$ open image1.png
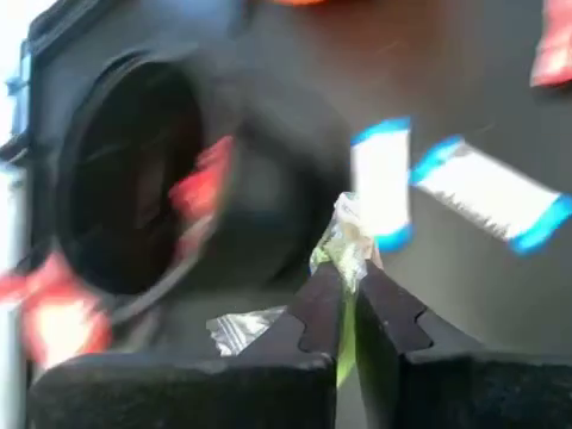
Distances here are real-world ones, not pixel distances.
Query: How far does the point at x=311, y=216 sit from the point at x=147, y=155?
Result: 153 mm
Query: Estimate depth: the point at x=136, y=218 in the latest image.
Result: 343 mm
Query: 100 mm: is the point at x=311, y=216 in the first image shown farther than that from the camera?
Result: Yes
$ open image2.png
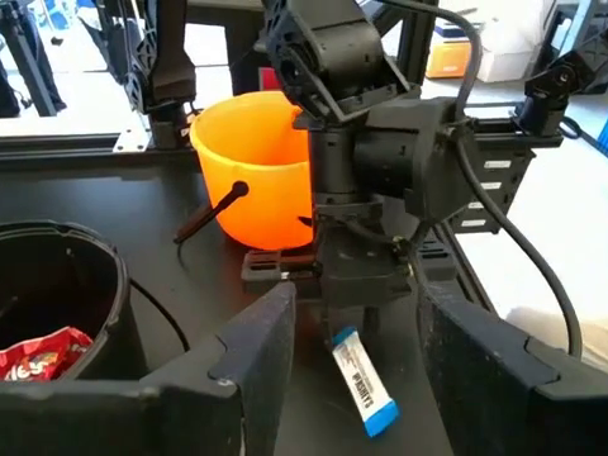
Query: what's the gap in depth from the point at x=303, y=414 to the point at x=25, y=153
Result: 286 mm
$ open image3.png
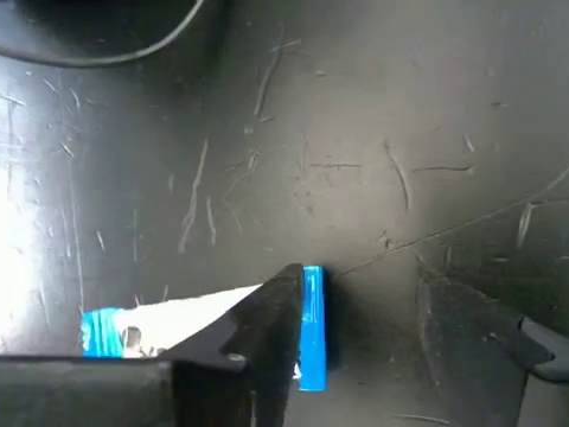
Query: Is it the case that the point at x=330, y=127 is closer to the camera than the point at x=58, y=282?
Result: Yes
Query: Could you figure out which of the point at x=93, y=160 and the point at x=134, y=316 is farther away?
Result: The point at x=93, y=160
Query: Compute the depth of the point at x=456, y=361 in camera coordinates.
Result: 77 mm
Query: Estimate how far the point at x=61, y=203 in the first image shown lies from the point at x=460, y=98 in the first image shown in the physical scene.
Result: 305 mm
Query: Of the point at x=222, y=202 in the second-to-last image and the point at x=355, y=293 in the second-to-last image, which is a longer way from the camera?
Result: The point at x=222, y=202 in the second-to-last image
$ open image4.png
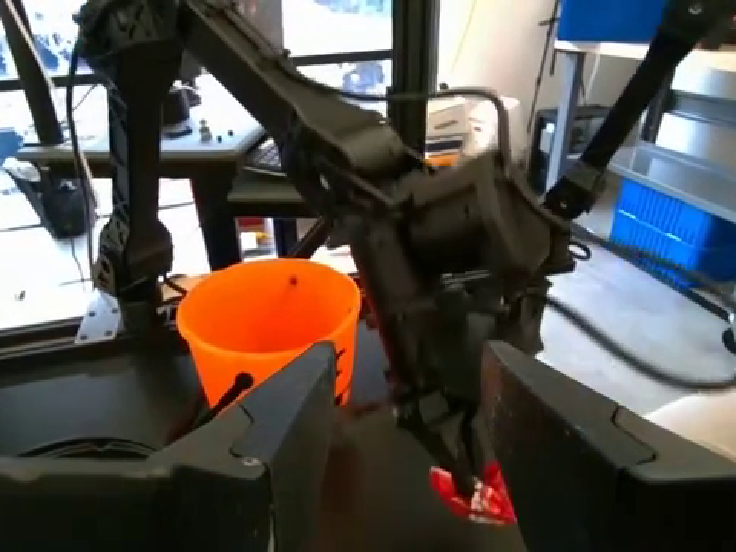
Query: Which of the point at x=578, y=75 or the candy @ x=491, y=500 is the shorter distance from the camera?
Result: The candy @ x=491, y=500
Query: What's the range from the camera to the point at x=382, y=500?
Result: 436 mm
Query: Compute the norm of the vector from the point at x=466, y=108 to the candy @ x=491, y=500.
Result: 3071 mm
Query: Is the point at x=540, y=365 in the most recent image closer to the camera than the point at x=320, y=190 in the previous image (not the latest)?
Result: Yes
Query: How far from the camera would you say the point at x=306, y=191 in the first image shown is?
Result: 313 mm
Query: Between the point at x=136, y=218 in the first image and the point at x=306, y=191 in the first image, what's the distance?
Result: 154 mm
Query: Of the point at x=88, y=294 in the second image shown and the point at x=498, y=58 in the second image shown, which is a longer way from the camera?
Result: The point at x=498, y=58 in the second image shown
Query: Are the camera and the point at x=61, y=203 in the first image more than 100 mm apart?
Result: Yes
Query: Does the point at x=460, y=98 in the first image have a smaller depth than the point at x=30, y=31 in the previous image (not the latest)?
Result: No
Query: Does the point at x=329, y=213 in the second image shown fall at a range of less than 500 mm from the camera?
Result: Yes
